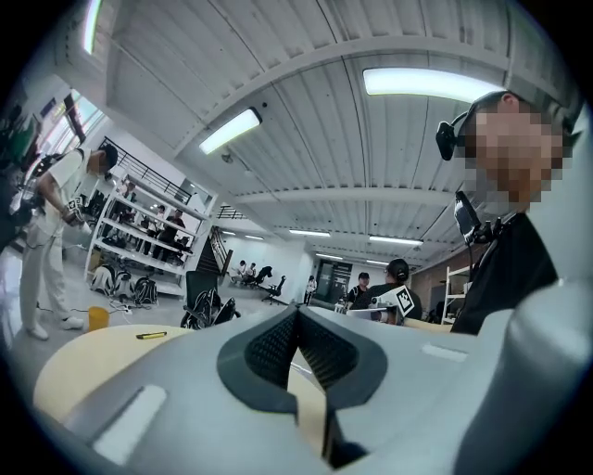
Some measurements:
Along the viewing direction, how far away is point (256, 204)? (in feet) Answer: 13.2 ft
Along the viewing direction, how far away is point (304, 269)? (in feet) Answer: 18.0 ft
Along the viewing direction, how far away is point (307, 134)? (in feet) Answer: 5.0 ft
Along the viewing direction, how far away is point (312, 185)? (in feet) Answer: 8.2 ft
Along the viewing direction, how far away is point (423, 220)? (in feet) Answer: 7.5 ft
Along the viewing direction, how far away is point (351, 214)? (in feet) Answer: 10.1 ft
please estimate depth for point (389, 156)
(in feet) Answer: 4.7 ft
